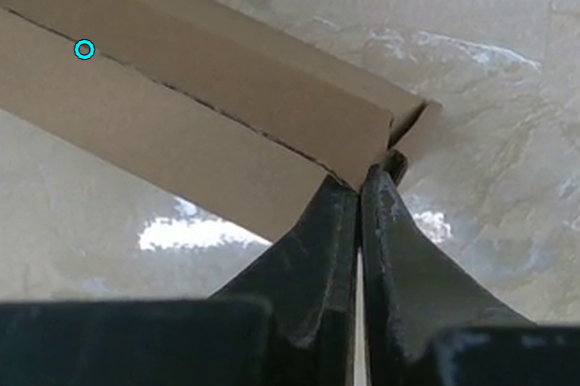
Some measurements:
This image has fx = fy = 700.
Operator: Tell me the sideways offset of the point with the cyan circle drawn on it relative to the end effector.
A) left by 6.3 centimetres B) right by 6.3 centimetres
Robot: A
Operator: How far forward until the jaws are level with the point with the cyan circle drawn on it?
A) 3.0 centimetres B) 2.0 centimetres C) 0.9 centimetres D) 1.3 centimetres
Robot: A
